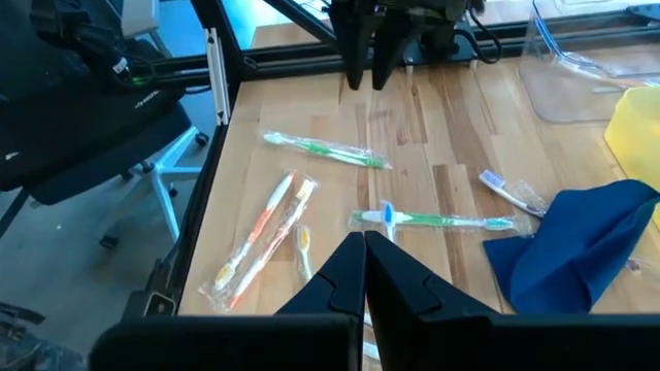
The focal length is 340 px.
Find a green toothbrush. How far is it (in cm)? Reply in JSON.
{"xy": [344, 154], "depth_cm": 48.1}
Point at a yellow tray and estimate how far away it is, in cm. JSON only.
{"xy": [633, 128], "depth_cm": 39.8}
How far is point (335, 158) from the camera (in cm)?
48.4
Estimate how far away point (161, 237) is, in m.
1.430
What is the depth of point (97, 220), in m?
1.533
